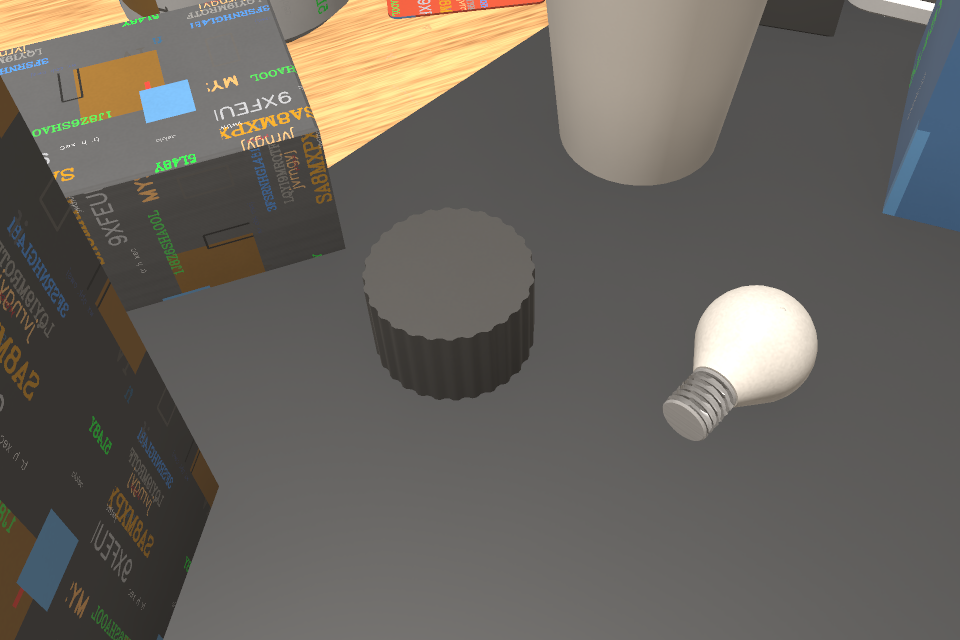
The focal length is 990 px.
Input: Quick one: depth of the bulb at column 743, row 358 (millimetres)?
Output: I'd estimate 215mm.
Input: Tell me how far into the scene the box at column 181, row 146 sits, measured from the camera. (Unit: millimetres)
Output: The box at column 181, row 146 sits about 231mm away.
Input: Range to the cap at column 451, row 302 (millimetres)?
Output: Roughly 224mm from the viewpoint.
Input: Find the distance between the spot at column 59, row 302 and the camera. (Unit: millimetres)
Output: I'd estimate 152mm.
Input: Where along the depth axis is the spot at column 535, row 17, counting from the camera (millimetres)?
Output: Approximately 331mm.
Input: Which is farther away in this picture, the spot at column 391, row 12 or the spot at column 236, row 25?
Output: The spot at column 391, row 12 is further away.
